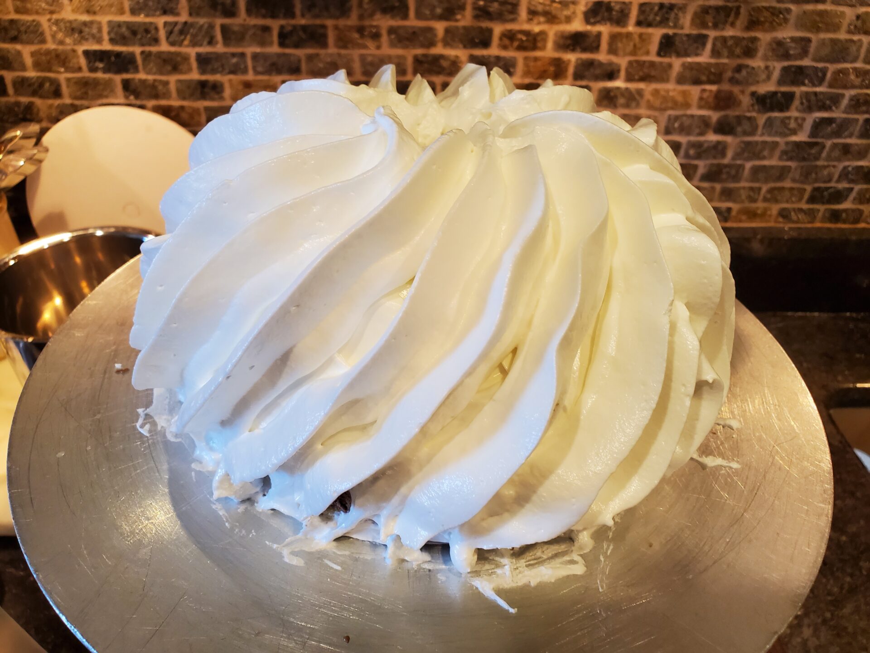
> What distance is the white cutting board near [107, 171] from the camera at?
900 millimeters
